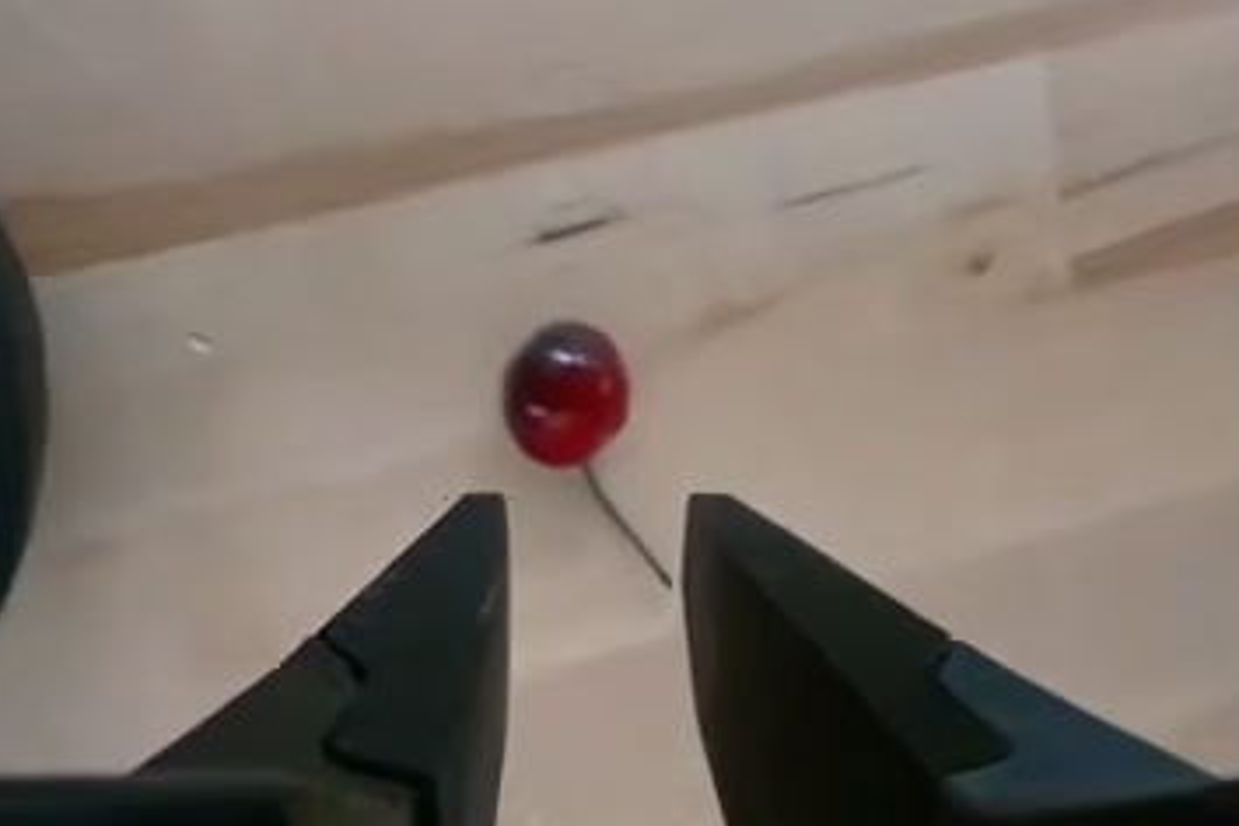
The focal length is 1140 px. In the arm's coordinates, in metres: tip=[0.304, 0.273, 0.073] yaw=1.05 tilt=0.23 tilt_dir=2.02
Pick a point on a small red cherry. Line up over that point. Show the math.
Small red cherry: pixel (561, 393)
Going straight down, the gripper lands at: (516, 402)
Error right in the picture ≈ 0.006 m
Error up in the picture ≈ 0.001 m
Picture right, in the arm's axes = (cos(yaw), sin(yaw)) = (cos(1.05), sin(1.05)) = (0.498, 0.867)
Picture up, in the arm's axes = (-sin(yaw), cos(yaw)) = (-0.867, 0.498)
Move = error right · picture right + error up · picture up = 0.006 · (0.498, 0.867) + 0.001 · (-0.867, 0.498) = (0.002, 0.006) m
Target = tip + move = (0.304, 0.273) + (0.002, 0.006) = (0.306, 0.279) m
Distance to move = √(0.002² + 0.006²) = 0.006 m
Lined up already (within 0.02 m)? 0.006 < 0.02, so yes
